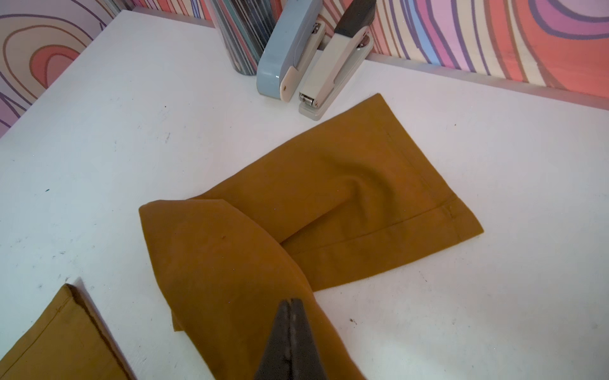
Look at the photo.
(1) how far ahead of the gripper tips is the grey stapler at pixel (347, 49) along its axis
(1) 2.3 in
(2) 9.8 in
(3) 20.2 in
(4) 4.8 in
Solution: (2) 9.8 in
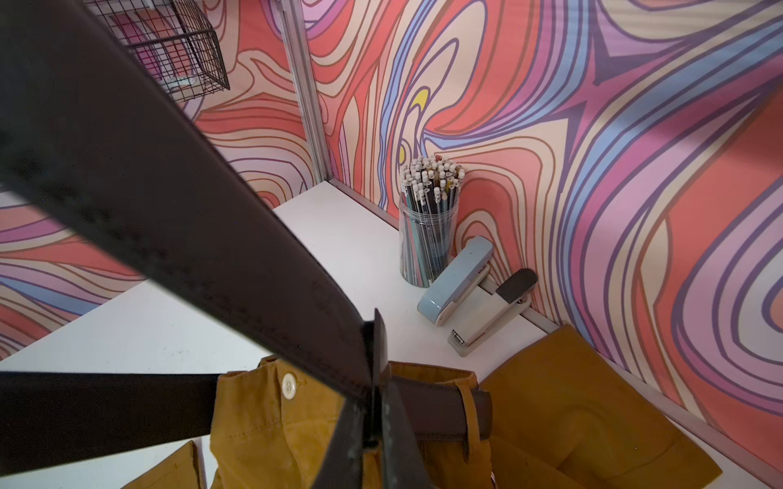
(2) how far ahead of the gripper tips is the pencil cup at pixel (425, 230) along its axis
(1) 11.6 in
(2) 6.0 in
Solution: (1) 11.6 in
